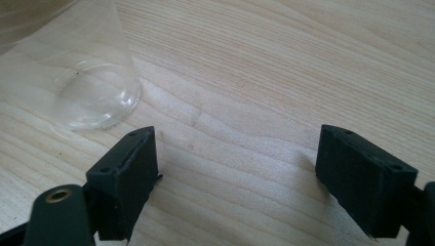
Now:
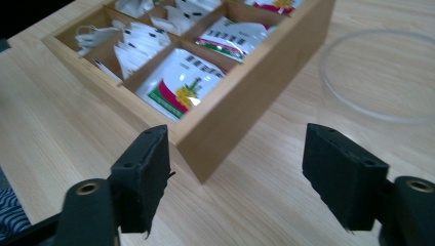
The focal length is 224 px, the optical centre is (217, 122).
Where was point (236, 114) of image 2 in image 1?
out of view
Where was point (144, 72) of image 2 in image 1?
out of view
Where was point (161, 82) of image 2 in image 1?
out of view
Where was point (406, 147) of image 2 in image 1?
[193, 82]
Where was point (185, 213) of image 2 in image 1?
out of view
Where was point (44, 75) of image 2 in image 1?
out of view
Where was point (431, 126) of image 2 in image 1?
[230, 53]
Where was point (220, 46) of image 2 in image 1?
out of view
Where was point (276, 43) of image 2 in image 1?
out of view
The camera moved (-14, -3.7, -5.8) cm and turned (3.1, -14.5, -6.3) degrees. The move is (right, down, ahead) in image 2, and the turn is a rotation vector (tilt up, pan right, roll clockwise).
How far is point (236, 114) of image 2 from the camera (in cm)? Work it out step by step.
Match in image 1: out of view, so can't triangulate
Depth ≈ 18.1 cm
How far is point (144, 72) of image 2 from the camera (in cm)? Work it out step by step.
Match in image 1: out of view, so can't triangulate
Depth ≈ 19.1 cm
